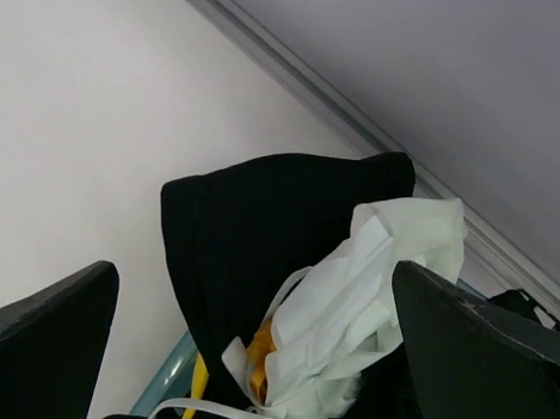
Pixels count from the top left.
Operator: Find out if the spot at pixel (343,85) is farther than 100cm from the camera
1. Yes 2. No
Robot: 2. No
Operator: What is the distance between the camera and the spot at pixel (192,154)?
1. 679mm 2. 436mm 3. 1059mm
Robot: 2. 436mm
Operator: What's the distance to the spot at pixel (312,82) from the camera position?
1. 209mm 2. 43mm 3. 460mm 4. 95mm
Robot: 3. 460mm
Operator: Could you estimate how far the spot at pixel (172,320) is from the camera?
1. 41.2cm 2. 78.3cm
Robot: 1. 41.2cm
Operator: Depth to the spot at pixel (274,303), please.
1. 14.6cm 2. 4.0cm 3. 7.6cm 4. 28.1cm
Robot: 4. 28.1cm
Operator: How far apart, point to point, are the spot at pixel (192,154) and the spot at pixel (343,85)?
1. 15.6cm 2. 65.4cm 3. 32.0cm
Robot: 1. 15.6cm
